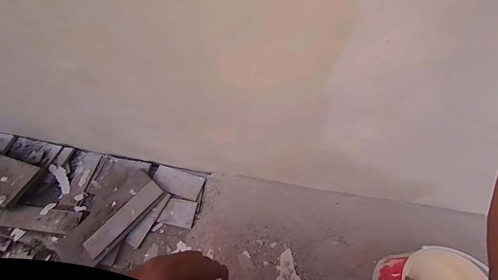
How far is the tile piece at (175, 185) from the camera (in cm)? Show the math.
Endpoints: (153, 175), (201, 190)
Actual size: about 18.2 cm
Size in the image = sqrt((201 - 153)^2 + (190 - 175)^2) = 50 px
Focal length: about 220 px
Distance = focal length * actual size / size in the image = 220 * 18.2 / 50 = 80.1 cm
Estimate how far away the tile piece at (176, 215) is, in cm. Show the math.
Endpoints: (156, 219), (191, 227)
Actual size: about 12.4 cm
Size in the image = sqrt((191 - 156)^2 + (227 - 219)^2) = 36 px
Distance = focal length * actual size / size in the image = 220 * 12.4 / 36 = 75.8 cm
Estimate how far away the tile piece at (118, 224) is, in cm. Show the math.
Endpoints: (87, 252), (158, 186)
Actual size: about 32.8 cm
Size in the image = sqrt((158 - 87)^2 + (252 - 186)^2) = 97 px
Distance = focal length * actual size / size in the image = 220 * 32.8 / 97 = 74.4 cm
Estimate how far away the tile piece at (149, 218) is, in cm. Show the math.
Endpoints: (166, 192), (131, 246)
Actual size: about 22.2 cm
Size in the image = sqrt((166 - 131)^2 + (246 - 192)^2) = 64 px
Distance = focal length * actual size / size in the image = 220 * 22.2 / 64 = 76.3 cm
